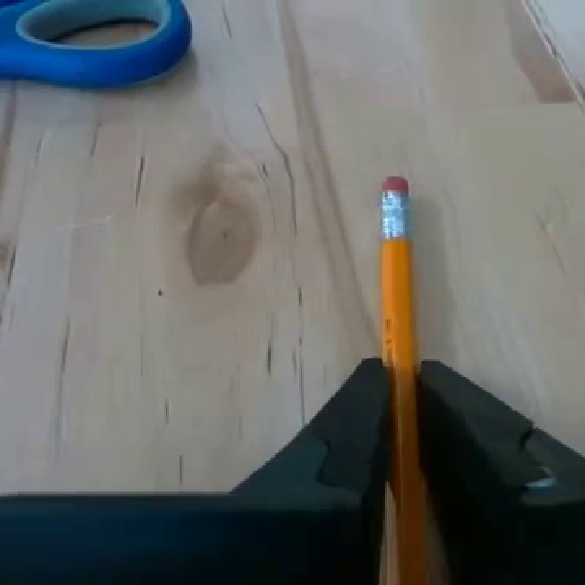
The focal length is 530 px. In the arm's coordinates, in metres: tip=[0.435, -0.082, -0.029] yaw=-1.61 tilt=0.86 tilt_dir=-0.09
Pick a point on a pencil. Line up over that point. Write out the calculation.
Pencil: at (397, 254)
Going straight down, the gripper lands at: (411, 388)
Gap right in the picture ≈ -0.005 m
Gap up in the picture ≈ 0.019 m
Picture right, in the arm's axes = (cos(yaw), sin(yaw)) = (cos(-1.61), sin(-1.61)) = (-0.039, -0.999)
Picture up, in the arm's axes = (-sin(yaw), cos(yaw)) = (0.999, -0.039)
Move = gap right × picture right + gap up × picture up = -0.005 × (-0.039, -0.999) + 0.019 × (0.999, -0.039) = (0.019, 0.004) m
Goal = tip + move = (0.435, -0.082) + (0.019, 0.004) = (0.454, -0.078) m
Length of the move = √(0.019² + 0.004²) = 0.019 m
Lined up to begin with (within 0.02 m)? 0.019 < 0.02, so yes
